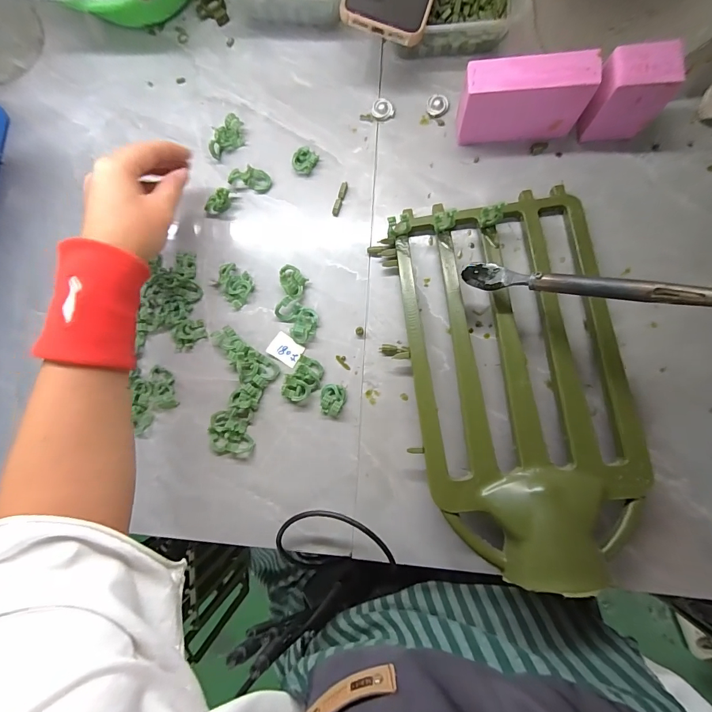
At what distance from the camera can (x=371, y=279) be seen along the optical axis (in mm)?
379

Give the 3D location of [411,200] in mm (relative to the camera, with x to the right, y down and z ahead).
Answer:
(58, -162, 383)

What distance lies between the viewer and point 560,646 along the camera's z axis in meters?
0.300

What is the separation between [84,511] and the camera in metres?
0.254

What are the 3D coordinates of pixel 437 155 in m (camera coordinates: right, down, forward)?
(0.086, -0.212, 0.386)

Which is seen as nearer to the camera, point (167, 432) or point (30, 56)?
point (167, 432)

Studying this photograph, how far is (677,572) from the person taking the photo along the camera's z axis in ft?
1.036

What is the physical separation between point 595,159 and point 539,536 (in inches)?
14.06

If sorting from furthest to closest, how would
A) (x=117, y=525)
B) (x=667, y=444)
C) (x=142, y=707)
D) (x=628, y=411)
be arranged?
(x=667, y=444), (x=628, y=411), (x=117, y=525), (x=142, y=707)

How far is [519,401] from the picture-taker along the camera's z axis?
1.046 feet

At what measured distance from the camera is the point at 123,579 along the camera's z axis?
0.252 meters

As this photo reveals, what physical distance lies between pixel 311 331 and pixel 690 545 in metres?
0.392

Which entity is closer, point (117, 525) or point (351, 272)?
point (117, 525)

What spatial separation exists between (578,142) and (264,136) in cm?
32.9

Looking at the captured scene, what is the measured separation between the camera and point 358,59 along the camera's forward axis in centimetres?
40.5

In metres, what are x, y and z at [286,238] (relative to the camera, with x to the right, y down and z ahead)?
(-0.075, -0.127, 0.393)

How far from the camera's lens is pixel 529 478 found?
0.301m

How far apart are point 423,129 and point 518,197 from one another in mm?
124

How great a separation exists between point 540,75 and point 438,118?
0.338 feet

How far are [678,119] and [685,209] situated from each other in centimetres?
9.0

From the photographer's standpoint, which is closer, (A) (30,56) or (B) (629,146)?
(B) (629,146)

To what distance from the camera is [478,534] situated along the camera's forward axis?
0.310 meters

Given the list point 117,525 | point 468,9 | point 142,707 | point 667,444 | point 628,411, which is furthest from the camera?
point 468,9
